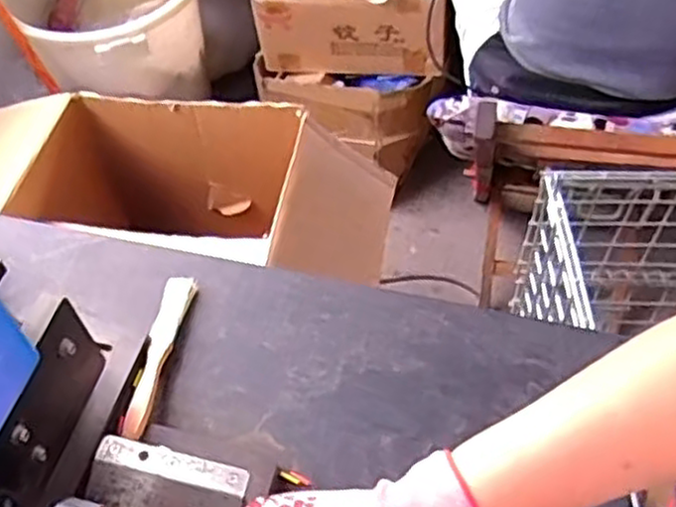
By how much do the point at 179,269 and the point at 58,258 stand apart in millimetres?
111

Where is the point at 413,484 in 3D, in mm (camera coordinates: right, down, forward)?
(35, 107, 353)

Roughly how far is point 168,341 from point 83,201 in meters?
0.783

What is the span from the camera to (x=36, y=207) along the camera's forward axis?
49.22 inches

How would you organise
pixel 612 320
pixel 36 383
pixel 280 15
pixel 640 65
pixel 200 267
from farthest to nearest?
pixel 280 15
pixel 612 320
pixel 640 65
pixel 200 267
pixel 36 383

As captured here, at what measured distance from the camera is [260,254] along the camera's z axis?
3.540 feet

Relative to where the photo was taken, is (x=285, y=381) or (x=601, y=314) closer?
(x=285, y=381)

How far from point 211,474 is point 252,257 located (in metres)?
0.631

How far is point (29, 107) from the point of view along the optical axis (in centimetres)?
121.6

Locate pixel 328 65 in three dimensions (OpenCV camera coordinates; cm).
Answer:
(-2.0, -37.8, 149.3)

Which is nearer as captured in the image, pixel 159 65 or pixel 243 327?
pixel 243 327

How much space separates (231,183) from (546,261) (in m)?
0.584

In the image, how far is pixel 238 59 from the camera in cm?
182.0

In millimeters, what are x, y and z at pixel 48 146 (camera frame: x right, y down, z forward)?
(-480, -178, 1227)

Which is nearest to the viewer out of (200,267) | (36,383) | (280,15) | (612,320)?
(36,383)

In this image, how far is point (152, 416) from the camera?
550 millimetres

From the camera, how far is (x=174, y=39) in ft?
4.758

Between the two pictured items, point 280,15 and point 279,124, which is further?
point 280,15

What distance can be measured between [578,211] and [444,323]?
434mm

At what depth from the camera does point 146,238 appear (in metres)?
1.113

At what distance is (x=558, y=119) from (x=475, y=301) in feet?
1.851

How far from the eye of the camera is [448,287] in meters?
1.530

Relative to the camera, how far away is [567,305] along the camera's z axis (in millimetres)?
869
